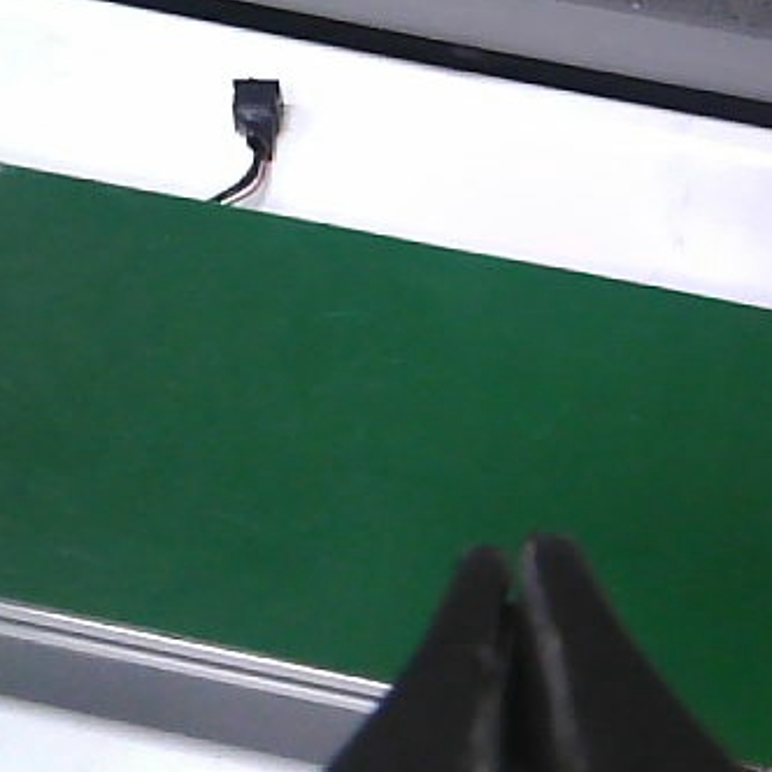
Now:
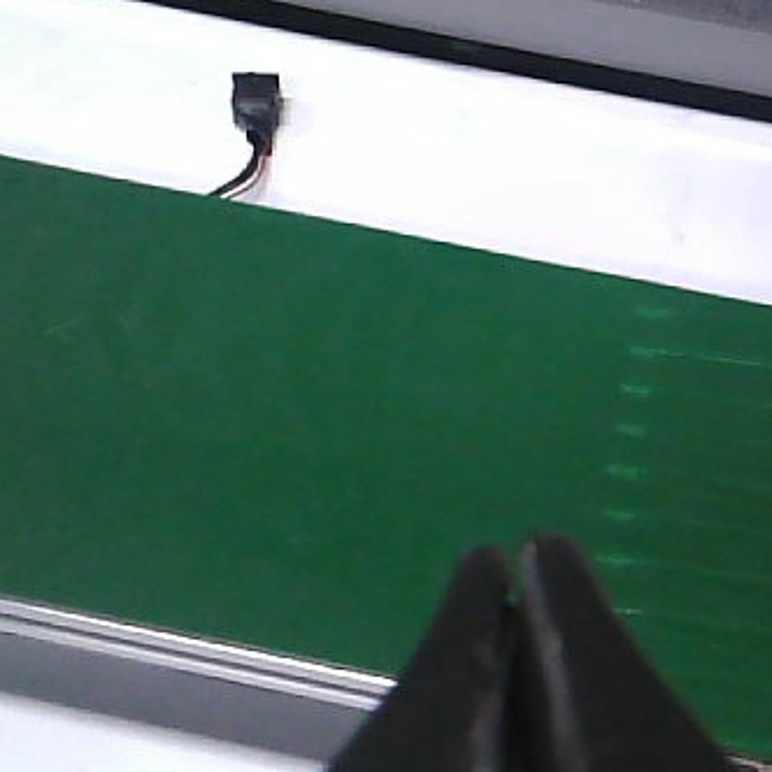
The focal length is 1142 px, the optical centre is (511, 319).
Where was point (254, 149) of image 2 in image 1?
[255, 155]
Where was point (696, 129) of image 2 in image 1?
[695, 134]
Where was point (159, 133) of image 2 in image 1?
[160, 139]
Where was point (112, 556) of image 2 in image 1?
[114, 561]
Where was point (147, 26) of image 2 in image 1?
[148, 33]
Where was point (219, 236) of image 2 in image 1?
[223, 241]
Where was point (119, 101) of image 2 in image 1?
[120, 107]
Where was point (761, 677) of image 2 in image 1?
[761, 681]
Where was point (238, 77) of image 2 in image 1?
[239, 83]
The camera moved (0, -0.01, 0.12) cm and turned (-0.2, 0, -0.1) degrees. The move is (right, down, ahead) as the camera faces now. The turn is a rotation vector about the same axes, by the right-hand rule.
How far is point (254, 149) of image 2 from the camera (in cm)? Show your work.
Match in image 1: (255, 155)
Lens distortion: small
Corrected for the turn = (255, 155) rotated by (0.2, 0, 0.1) degrees = (255, 150)
Parallax in x = 255 − 254 = 1 px, too small to triangulate
Estimated depth ≈ 49.2 cm
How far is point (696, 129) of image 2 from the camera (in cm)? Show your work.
Match in image 1: (695, 134)
Lens distortion: small
Corrected for the turn = (695, 134) rotated by (0.2, 0, 0.1) degrees = (695, 130)
Parallax in x = 695 − 696 = -1 px, too small to triangulate
Estimated depth ≈ 52.9 cm
